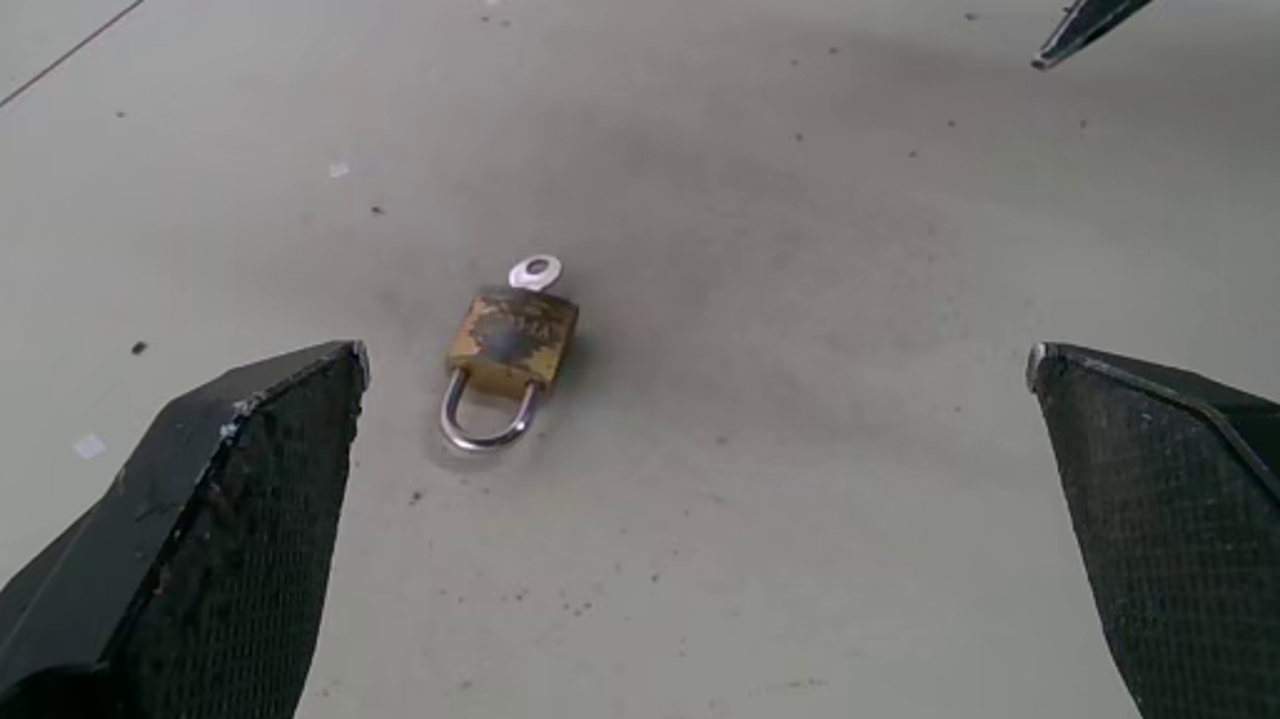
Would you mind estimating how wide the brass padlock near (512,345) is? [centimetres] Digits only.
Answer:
2.3
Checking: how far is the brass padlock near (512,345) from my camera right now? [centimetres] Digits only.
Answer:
20.6
